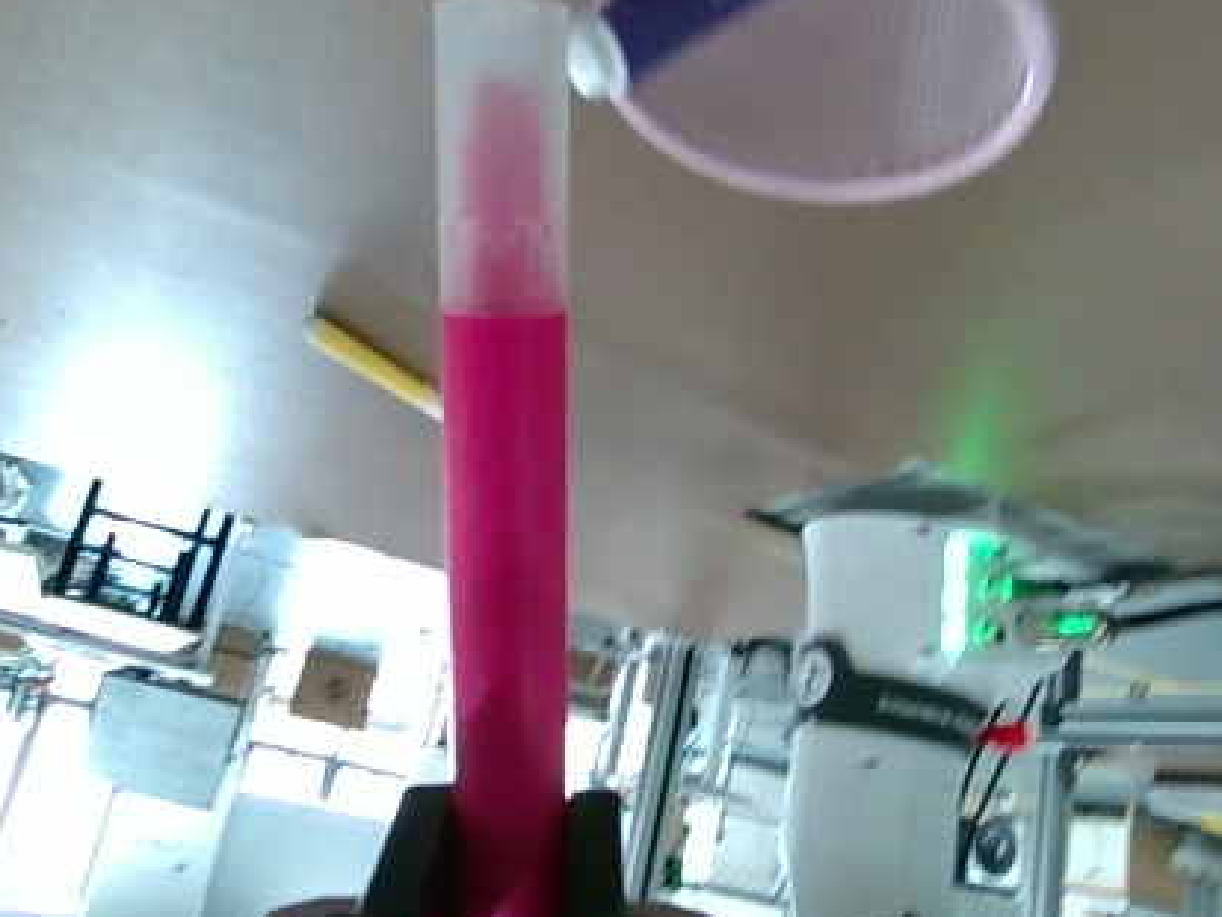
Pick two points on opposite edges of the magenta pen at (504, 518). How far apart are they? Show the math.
Physical span ≈ 1.4 cm
Endpoints: (446, 518), (567, 520)
Apparent span = √((567 − 446)² + (520 − 518)²) = 121 px
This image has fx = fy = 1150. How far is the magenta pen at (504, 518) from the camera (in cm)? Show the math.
Distance from the camera = focal length × physical span ÷ apparent span = 1150 × 1.4 ÷ 121 = 13.3 cm
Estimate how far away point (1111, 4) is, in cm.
31.7
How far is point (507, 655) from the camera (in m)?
0.137
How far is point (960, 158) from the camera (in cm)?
24.3
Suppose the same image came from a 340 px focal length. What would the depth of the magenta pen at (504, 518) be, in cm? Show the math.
Distance from the camera = focal length × physical span ÷ apparent span = 340 × 1.4 ÷ 121 = 3.9 cm
